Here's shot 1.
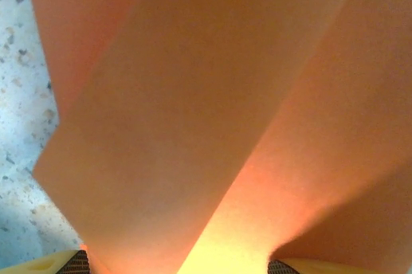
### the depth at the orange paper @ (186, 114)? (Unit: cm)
I'd estimate 6.9 cm.

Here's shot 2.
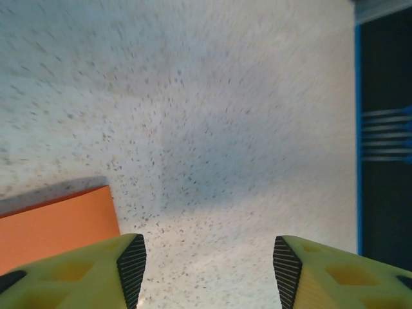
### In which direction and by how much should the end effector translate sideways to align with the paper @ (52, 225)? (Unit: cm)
10.8 cm to the left, approximately.

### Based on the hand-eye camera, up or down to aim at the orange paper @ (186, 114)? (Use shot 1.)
Camera frame says up.

